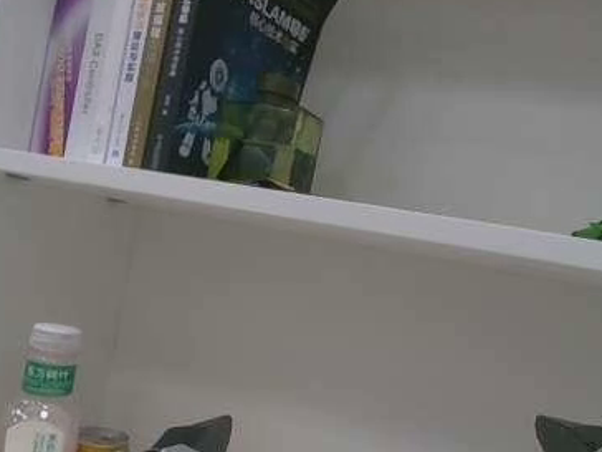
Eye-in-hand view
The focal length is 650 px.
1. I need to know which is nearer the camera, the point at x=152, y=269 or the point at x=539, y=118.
point at x=539, y=118
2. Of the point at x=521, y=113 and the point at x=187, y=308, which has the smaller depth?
point at x=521, y=113
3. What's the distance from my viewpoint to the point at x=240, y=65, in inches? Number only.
25.3
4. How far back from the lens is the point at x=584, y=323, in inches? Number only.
23.4
